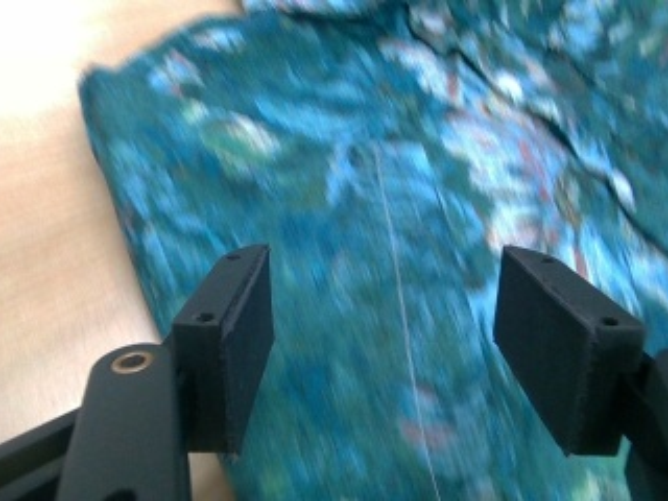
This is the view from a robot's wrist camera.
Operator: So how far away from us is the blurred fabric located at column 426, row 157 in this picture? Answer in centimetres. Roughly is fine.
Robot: 17 centimetres
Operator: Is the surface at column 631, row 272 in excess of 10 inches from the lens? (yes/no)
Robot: no
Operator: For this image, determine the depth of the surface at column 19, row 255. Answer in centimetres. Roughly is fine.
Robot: 12 centimetres
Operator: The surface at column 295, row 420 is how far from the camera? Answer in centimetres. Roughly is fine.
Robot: 12 centimetres
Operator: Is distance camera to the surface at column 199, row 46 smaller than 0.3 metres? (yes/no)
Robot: yes
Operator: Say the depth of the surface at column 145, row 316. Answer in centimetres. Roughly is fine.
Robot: 12 centimetres
